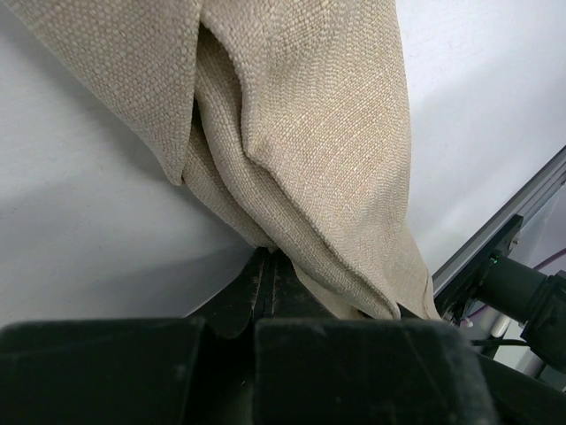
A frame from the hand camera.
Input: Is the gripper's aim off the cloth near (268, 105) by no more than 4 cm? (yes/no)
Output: No
